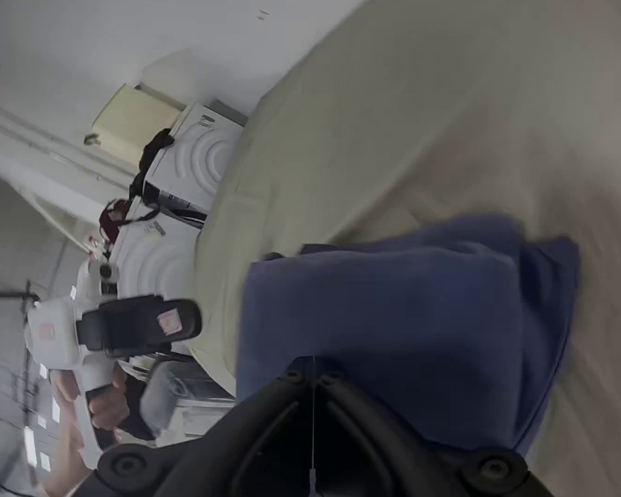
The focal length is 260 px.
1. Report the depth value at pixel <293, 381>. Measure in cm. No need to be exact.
Around 8 centimeters.
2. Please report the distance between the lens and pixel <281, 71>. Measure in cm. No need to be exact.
Around 111 centimeters.
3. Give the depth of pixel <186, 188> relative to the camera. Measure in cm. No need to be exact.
Around 112 centimeters.
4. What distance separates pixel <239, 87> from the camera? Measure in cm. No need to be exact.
Around 125 centimeters.
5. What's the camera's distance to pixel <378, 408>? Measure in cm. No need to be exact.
Around 7 centimeters.
